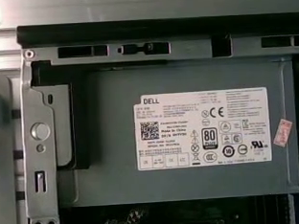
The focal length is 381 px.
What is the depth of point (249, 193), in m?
0.214
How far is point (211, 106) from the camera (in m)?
0.215
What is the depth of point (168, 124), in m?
0.214
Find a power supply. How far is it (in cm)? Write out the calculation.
Position in the image: (177, 143)
Edge pixels: (52, 135), (293, 120)
Size in the image = sqrt((293 - 52)^2 + (135 - 120)^2) = 241 px
Physical size ≈ 13.7 cm
Depth = focal length * physical size / size in the image = 381 * 13.7 / 241 = 21.7 cm
